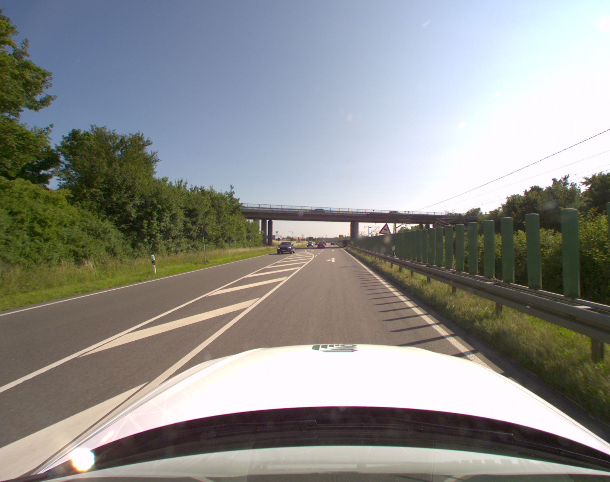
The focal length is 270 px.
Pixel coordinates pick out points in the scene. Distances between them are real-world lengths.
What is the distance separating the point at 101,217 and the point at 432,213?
71364 millimetres

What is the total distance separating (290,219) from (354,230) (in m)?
16.3

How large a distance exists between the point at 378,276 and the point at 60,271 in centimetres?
1365

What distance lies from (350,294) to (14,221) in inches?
549

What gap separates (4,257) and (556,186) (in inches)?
2279

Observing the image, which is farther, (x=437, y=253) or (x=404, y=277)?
(x=404, y=277)

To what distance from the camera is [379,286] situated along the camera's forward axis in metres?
8.82

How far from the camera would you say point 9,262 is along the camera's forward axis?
11370 millimetres

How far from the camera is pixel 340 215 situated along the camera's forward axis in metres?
65.2

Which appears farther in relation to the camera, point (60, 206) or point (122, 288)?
point (60, 206)

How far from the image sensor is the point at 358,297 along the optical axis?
24.0 ft

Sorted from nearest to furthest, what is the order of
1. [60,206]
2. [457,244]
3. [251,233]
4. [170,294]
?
[457,244], [170,294], [60,206], [251,233]

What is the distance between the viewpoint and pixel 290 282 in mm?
10445

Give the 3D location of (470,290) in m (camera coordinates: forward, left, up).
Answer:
(5.39, -3.47, -1.03)

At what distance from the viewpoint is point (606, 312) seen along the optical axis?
9.50 ft

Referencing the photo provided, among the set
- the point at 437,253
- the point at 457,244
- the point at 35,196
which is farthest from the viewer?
the point at 35,196

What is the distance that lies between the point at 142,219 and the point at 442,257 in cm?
1944

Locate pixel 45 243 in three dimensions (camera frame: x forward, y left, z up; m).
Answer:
(12.78, 10.92, -0.10)

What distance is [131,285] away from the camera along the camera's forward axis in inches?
433

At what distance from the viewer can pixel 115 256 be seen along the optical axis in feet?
54.1

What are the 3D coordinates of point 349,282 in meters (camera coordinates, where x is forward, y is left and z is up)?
(9.95, -1.69, -1.51)

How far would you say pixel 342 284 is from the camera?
9.56 meters

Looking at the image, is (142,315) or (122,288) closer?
(142,315)
